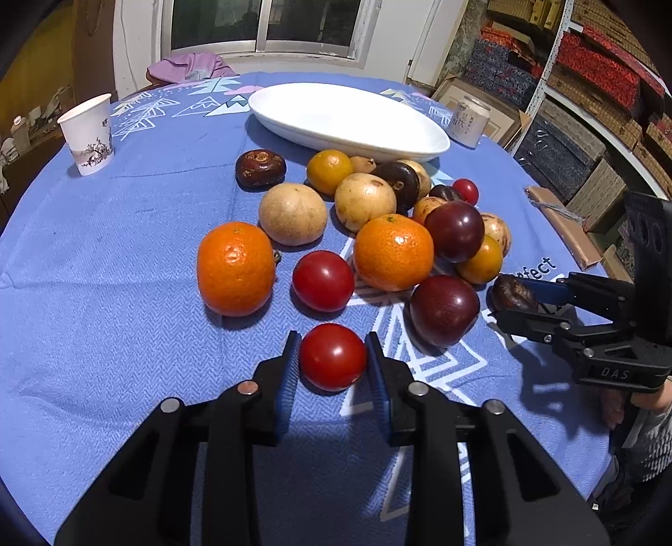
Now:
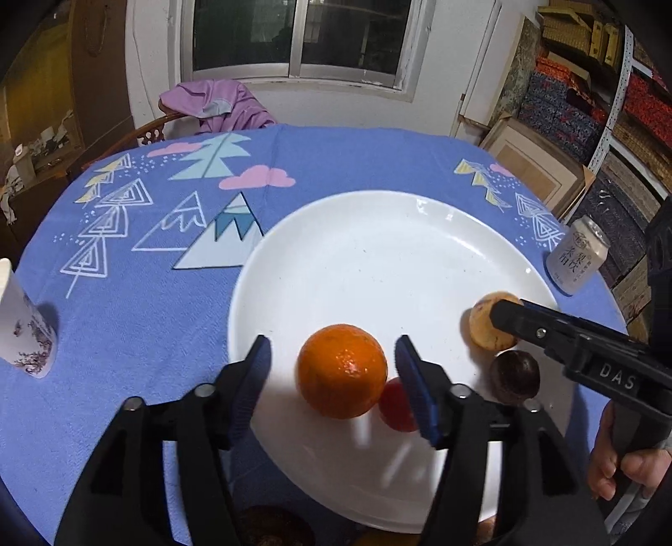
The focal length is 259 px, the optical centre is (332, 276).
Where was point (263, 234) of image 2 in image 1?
hidden
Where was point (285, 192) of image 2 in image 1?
hidden
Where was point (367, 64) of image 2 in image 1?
[325, 39]
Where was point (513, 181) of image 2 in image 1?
[431, 102]
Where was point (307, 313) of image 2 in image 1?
[282, 115]
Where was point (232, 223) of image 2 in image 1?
[236, 102]
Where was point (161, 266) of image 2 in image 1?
[196, 116]
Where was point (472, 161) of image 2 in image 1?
[397, 90]
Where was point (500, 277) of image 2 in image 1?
[397, 119]
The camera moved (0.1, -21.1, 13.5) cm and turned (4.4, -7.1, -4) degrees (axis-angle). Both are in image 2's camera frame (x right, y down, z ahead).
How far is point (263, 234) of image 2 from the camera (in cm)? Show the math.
Match in image 1: hidden, so can't triangulate
Depth by eye ≈ 22.0 cm
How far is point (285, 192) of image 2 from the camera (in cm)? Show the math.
Match in image 1: hidden, so can't triangulate
Depth by eye ≈ 26.2 cm
